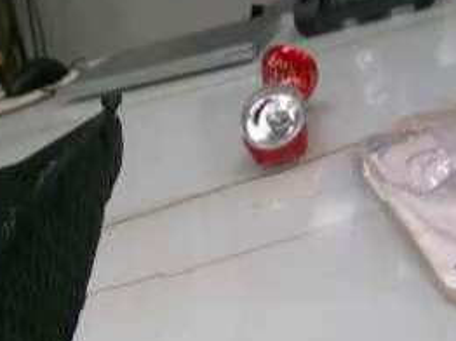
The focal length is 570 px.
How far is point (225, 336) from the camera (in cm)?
29.4
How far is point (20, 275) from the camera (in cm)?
8.6
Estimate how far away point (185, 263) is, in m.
0.36
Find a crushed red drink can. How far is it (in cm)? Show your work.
Location: (275, 113)
Edges: (242, 128), (304, 123)
Size in the image = sqrt((304 - 242)^2 + (128 - 123)^2) = 62 px
Physical size: about 5.2 cm
Depth = focal length * physical size / size in the image = 570 * 5.2 / 62 = 47.8 cm
